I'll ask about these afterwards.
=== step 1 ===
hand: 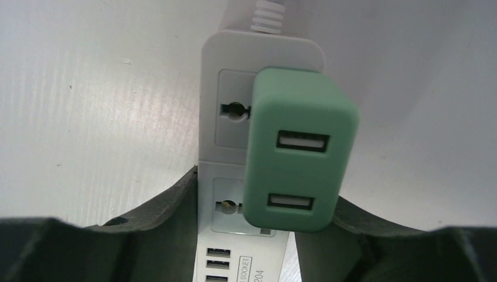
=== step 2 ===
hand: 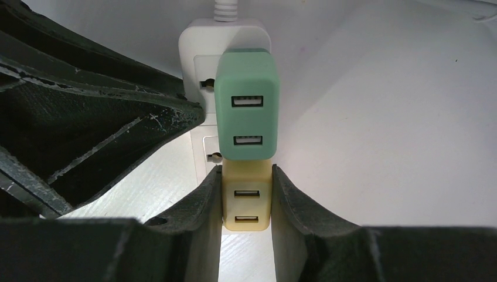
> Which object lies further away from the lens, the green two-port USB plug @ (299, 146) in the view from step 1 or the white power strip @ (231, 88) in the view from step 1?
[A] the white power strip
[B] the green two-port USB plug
[A] the white power strip
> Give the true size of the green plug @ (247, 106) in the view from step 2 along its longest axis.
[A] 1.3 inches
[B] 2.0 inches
[B] 2.0 inches
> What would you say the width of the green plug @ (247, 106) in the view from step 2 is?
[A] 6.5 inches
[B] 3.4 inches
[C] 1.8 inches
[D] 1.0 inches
[D] 1.0 inches
